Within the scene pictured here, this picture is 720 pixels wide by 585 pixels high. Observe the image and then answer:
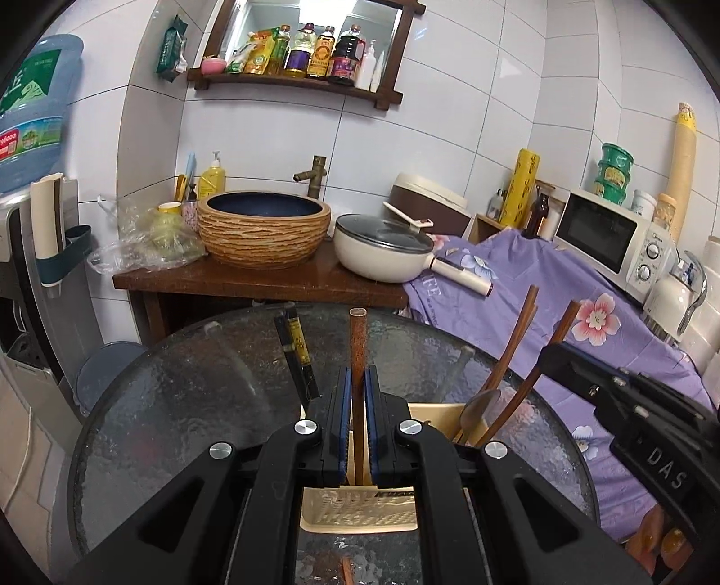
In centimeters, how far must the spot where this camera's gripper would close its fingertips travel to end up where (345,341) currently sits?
38.1

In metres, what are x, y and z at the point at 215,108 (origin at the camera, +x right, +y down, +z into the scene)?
(-0.511, -0.692, 0.698)

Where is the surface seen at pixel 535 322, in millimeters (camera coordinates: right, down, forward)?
(492, 55, 658)

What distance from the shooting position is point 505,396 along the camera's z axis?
445 mm

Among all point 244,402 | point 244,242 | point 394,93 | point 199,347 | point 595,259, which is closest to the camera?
point 244,402

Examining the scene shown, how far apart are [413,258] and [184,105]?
97.7cm

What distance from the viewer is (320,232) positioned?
2.279ft

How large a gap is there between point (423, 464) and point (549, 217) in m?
1.13

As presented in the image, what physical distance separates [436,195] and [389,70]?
1.689ft

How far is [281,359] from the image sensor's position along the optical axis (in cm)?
43.0

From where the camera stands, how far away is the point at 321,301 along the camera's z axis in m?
0.66

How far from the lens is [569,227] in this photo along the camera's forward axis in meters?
0.77

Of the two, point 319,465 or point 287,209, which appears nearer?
point 319,465

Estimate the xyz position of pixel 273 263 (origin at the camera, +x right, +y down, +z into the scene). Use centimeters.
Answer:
(-21.2, -9.8, 65.3)

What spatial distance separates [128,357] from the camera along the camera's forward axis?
1.951 feet

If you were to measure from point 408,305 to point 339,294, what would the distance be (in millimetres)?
195

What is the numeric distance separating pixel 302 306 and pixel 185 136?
809 mm

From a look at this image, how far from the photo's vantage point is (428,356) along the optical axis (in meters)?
0.52

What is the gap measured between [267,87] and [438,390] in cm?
104.7

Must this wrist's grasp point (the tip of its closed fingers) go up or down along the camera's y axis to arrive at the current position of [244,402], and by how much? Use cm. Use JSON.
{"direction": "down", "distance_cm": 10.2}

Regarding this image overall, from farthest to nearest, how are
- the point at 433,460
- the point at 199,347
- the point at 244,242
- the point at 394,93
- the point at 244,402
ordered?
1. the point at 394,93
2. the point at 244,242
3. the point at 199,347
4. the point at 244,402
5. the point at 433,460

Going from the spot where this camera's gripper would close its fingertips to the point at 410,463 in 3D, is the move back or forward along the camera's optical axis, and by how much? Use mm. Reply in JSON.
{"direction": "back", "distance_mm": 63}

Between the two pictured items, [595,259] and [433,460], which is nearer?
[433,460]

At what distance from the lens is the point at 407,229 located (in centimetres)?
79.1

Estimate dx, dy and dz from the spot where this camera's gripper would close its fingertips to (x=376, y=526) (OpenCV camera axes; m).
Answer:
(0.017, 0.188, 0.078)

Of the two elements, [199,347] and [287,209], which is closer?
[199,347]

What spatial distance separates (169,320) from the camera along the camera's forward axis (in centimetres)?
65.5
